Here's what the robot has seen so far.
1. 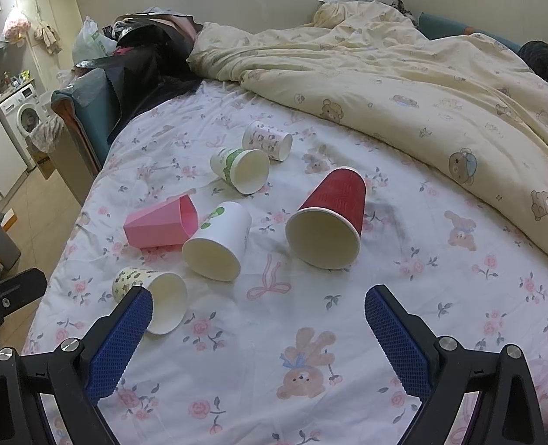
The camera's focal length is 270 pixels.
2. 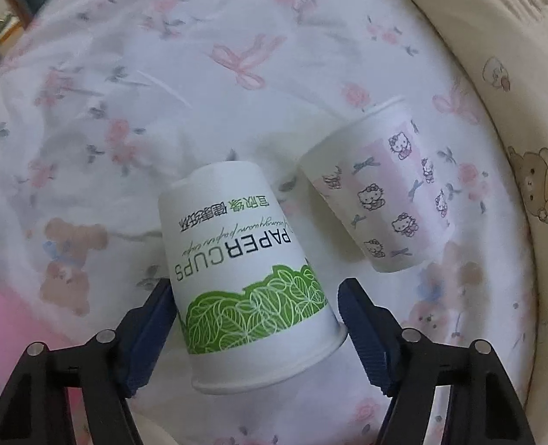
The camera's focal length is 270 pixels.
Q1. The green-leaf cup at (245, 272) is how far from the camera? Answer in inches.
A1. 3.5

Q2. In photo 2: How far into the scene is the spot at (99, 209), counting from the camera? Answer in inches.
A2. 5.5

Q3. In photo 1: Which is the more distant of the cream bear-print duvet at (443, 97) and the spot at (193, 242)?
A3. cream bear-print duvet at (443, 97)

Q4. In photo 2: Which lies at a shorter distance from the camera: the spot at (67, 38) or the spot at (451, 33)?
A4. spot at (67, 38)

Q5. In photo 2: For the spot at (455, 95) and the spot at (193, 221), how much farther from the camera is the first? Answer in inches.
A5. 3.0

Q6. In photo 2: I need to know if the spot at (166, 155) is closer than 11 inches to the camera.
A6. yep

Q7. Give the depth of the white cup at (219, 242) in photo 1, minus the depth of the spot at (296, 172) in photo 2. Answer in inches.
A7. 4.7

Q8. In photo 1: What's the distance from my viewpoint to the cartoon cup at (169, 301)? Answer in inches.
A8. 10.8

